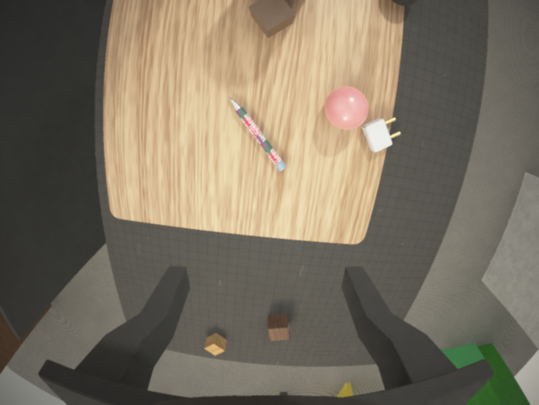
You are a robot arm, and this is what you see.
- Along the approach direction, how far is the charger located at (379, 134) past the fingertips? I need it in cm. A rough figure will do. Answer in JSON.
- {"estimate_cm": 22}
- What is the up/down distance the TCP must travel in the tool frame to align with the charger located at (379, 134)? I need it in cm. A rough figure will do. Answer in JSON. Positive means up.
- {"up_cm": 3}
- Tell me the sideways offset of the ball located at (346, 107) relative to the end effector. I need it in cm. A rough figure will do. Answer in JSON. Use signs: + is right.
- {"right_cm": 8}
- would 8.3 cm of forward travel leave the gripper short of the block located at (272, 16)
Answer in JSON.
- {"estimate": true}
